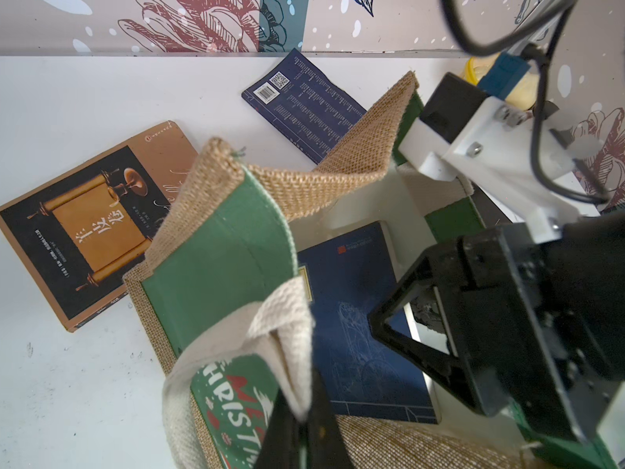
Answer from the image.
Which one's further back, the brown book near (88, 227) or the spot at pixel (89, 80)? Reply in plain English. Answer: The spot at pixel (89, 80) is farther.
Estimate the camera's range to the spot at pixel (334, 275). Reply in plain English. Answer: About 22.4 cm.
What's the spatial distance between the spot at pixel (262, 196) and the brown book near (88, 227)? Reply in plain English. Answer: ~31.0 cm
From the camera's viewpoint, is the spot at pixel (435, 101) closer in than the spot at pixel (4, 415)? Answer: yes
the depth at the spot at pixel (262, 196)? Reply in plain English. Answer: Maybe 7.7 cm.
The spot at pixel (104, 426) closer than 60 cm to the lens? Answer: yes
